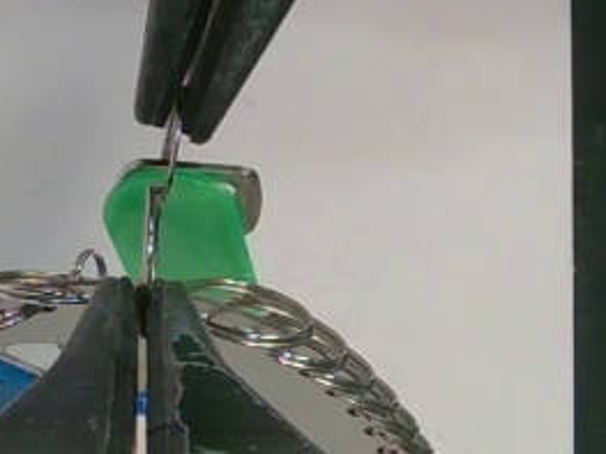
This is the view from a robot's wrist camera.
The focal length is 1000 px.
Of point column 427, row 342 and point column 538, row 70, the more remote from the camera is point column 538, row 70.
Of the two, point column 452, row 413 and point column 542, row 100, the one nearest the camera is point column 452, row 413.
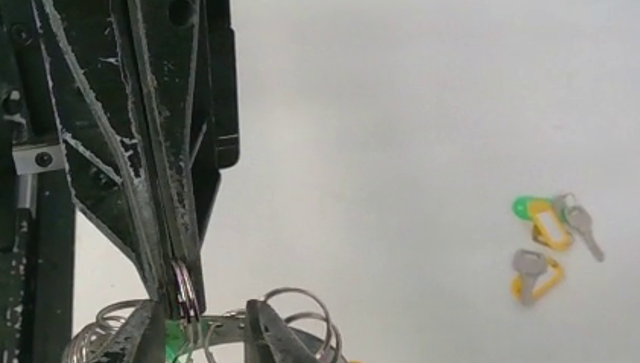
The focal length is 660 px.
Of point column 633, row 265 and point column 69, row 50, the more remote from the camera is point column 633, row 265.
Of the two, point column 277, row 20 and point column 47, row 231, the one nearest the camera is point column 47, row 231.
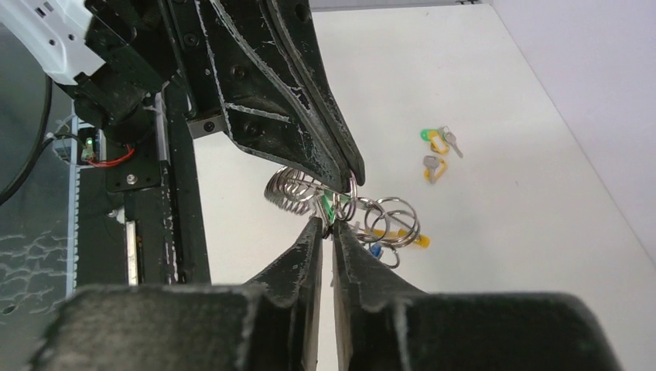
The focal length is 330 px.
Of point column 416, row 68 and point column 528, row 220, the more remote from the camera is point column 416, row 68.
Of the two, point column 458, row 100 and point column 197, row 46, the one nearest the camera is point column 197, row 46.
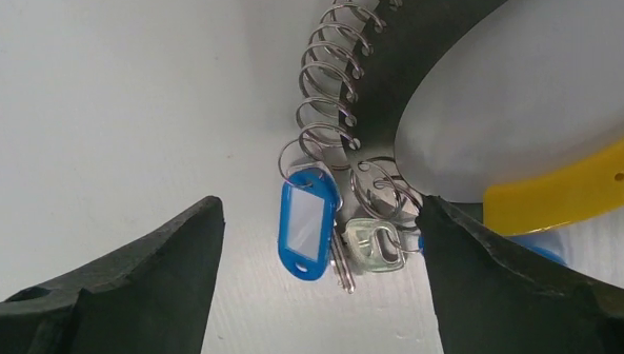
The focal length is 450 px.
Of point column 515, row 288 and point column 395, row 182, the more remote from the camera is point column 395, row 182.
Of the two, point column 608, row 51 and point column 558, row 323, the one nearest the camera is point column 558, row 323.
